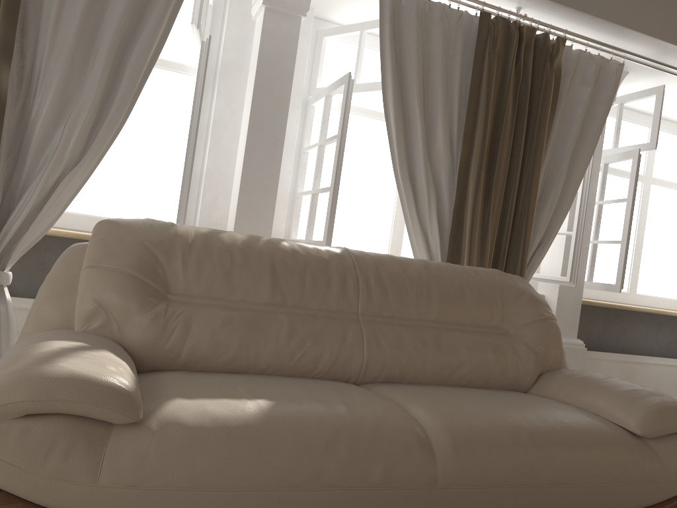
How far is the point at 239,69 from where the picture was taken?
11.0 feet

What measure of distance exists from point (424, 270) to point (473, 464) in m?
0.88

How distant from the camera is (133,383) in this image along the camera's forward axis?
133cm

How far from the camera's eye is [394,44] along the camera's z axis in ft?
9.44

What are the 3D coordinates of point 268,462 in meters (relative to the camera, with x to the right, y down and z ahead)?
(-0.16, 0.46, 1.31)

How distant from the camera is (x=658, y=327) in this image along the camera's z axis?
457 centimetres

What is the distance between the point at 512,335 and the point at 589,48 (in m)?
2.15

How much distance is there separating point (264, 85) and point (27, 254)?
1490mm

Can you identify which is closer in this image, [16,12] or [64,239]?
[16,12]

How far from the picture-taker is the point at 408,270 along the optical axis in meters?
2.21

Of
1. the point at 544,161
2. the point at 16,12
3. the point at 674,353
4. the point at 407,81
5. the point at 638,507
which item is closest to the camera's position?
the point at 638,507

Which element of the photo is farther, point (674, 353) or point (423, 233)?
point (674, 353)

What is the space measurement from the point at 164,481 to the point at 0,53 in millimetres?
1850

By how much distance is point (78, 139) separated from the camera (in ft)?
7.86

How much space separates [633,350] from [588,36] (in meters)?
2.43

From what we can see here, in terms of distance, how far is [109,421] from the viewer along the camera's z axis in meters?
1.22

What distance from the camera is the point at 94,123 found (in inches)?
97.2

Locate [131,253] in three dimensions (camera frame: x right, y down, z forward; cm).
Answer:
(-63, 0, 179)

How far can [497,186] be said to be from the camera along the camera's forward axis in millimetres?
3068

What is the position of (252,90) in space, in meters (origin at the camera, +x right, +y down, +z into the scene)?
(-0.44, -0.84, 3.02)

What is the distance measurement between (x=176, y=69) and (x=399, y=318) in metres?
2.11

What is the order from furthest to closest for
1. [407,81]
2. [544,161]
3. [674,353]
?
[674,353]
[544,161]
[407,81]
